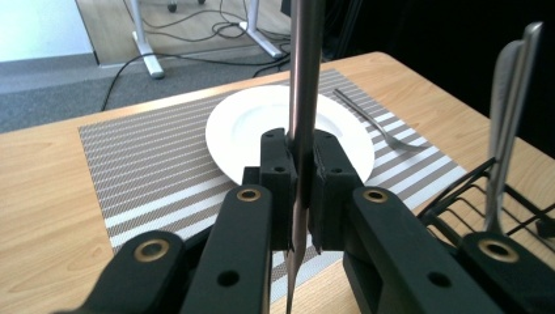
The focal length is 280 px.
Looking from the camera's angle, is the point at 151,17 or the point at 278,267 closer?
the point at 278,267

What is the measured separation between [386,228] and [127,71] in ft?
5.776

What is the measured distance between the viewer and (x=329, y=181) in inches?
3.10

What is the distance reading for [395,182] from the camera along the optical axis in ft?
1.229

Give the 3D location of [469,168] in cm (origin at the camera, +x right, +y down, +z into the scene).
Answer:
(28.7, 1.7, 41.8)

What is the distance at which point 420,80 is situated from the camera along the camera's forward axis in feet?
1.940

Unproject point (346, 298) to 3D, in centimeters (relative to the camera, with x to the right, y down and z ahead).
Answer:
(6.5, 13.3, 26.2)

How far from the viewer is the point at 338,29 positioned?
6.142ft

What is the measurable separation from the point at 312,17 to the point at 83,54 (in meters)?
1.782

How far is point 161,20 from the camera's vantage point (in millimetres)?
2033

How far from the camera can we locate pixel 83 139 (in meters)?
0.348

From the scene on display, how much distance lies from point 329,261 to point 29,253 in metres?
0.276

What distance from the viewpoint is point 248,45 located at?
196.1 cm

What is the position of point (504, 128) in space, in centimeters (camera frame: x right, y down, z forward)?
(15.1, -1.8, 18.6)

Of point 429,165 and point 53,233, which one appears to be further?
point 429,165

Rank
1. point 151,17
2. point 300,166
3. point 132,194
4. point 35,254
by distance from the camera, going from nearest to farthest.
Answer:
point 300,166 → point 35,254 → point 132,194 → point 151,17

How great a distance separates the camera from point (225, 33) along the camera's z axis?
2.036 meters

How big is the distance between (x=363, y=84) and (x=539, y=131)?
56.6 cm

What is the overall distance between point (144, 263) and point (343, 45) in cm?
171.9

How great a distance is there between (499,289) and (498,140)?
18.3 centimetres

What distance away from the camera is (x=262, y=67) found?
178.3 cm

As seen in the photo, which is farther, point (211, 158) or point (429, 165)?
point (429, 165)

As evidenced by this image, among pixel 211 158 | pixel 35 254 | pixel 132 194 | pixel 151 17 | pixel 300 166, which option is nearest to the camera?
pixel 300 166
